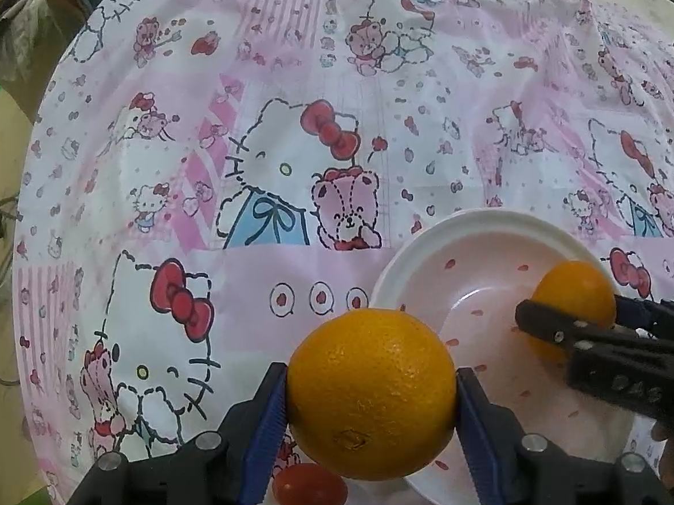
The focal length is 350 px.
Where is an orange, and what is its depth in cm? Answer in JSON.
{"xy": [373, 383], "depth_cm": 9.6}
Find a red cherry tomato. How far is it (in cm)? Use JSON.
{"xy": [306, 489], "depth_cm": 15.2}
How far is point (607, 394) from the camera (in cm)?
11.5
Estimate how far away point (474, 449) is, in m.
0.087
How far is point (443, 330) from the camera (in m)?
0.215
